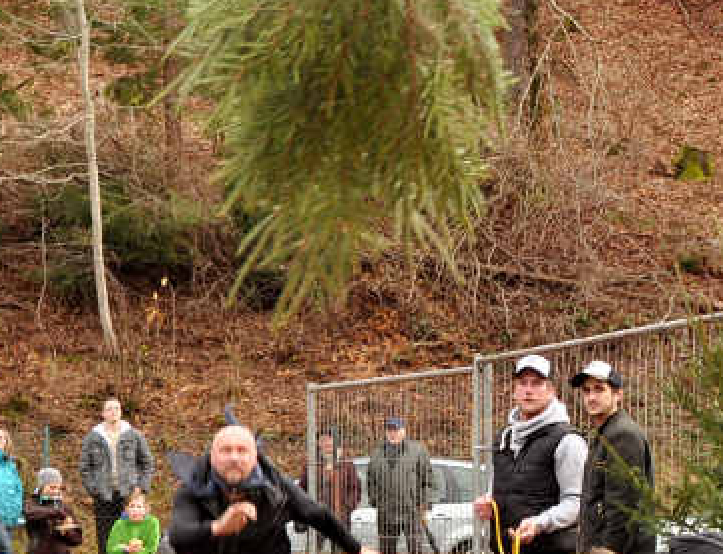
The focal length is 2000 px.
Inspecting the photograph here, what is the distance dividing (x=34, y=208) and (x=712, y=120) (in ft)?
49.7

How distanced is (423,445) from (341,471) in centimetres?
91

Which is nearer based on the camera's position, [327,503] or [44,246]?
[327,503]

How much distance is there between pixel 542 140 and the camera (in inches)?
1228

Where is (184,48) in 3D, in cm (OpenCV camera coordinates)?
(-47, -60, 532)

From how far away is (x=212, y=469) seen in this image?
9.85m

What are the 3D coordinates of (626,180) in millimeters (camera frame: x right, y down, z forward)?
(4468, -1629, 33692)

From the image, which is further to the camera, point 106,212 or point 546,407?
point 106,212

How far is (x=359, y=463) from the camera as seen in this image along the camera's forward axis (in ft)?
44.9

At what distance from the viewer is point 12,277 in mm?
30316

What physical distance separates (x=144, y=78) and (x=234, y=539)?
63.1ft

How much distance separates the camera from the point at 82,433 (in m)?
26.9

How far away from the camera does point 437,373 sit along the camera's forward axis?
13.0m

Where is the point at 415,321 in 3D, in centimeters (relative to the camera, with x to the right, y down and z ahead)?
(81, 68, 3017)

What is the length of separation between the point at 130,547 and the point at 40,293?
13018 mm

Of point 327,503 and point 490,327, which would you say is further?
point 490,327

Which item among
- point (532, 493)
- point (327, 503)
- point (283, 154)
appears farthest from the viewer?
point (327, 503)

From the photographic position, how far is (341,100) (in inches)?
210

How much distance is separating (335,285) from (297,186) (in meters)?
0.30

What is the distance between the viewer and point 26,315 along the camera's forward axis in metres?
29.6

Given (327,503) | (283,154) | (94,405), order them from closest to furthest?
(283,154), (327,503), (94,405)

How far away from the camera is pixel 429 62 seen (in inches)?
210

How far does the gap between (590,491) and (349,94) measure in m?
5.34
